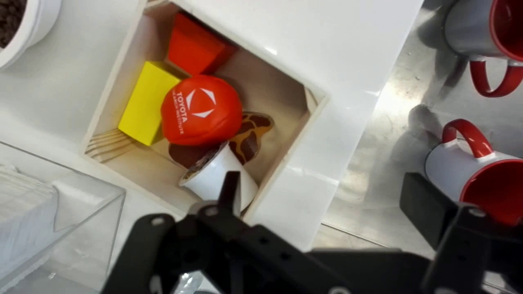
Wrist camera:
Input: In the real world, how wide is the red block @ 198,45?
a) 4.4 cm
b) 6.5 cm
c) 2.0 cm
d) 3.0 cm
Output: a) 4.4 cm
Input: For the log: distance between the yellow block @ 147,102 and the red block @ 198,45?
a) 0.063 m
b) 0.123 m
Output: a) 0.063 m
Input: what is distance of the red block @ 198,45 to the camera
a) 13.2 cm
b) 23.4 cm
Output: b) 23.4 cm
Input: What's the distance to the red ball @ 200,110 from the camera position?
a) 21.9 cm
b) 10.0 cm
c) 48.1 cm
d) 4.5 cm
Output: a) 21.9 cm
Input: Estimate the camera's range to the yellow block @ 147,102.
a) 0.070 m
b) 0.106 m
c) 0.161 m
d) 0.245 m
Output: d) 0.245 m
